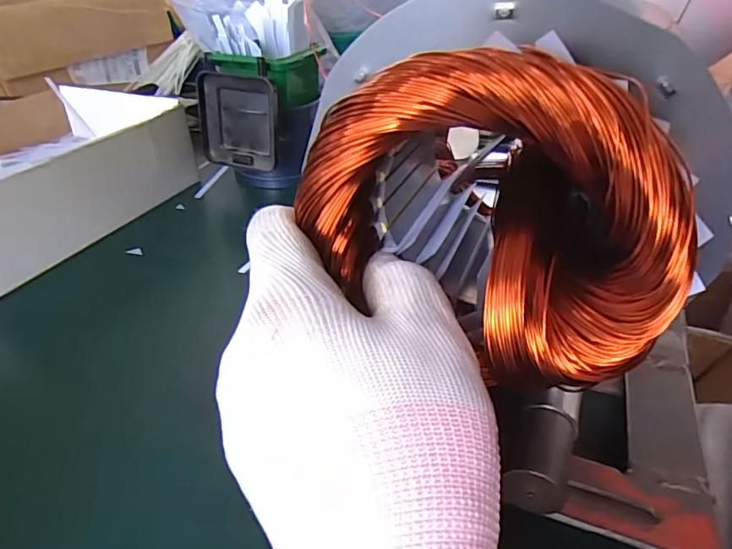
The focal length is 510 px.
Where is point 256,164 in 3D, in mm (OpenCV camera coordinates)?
(-102, -102, 471)

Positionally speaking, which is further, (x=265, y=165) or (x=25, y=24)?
(x=25, y=24)

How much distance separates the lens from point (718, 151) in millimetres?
148

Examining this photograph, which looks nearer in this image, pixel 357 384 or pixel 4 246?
pixel 357 384

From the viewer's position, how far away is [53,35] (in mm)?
632

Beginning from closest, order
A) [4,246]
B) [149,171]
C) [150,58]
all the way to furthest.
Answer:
1. [4,246]
2. [149,171]
3. [150,58]

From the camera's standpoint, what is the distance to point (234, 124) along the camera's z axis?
47.3 centimetres

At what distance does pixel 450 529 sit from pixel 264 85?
40.8 cm

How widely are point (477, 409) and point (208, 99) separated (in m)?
0.427

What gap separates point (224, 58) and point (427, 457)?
417mm

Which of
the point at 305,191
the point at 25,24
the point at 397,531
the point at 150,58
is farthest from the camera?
the point at 150,58

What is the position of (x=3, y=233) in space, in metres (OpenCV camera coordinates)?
(-0.252, -0.029, 0.353)

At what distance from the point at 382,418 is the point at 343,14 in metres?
0.790

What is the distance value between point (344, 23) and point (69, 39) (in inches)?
15.19

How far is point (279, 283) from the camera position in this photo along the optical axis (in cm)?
15.1

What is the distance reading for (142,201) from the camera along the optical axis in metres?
0.457

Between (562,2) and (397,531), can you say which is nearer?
(397,531)

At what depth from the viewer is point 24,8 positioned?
0.594 meters

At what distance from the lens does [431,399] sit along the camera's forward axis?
132mm

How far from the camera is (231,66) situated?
17.37 inches

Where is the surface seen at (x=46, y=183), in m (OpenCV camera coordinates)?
(-0.229, -0.065, 0.364)

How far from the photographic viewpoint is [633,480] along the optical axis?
199mm

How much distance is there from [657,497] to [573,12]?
174 millimetres
